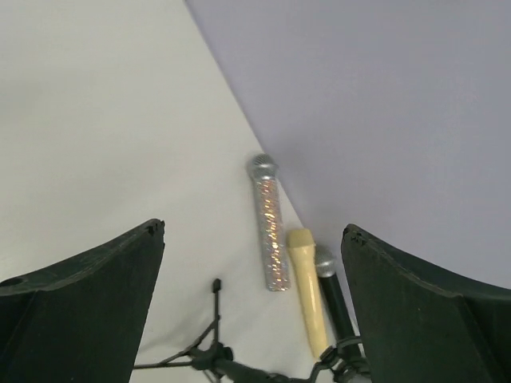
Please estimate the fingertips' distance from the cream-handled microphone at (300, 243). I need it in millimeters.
403mm.

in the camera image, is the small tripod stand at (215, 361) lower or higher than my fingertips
Lower.

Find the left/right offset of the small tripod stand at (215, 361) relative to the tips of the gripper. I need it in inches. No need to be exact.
2in left.

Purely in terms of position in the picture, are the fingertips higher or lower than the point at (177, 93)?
Lower.

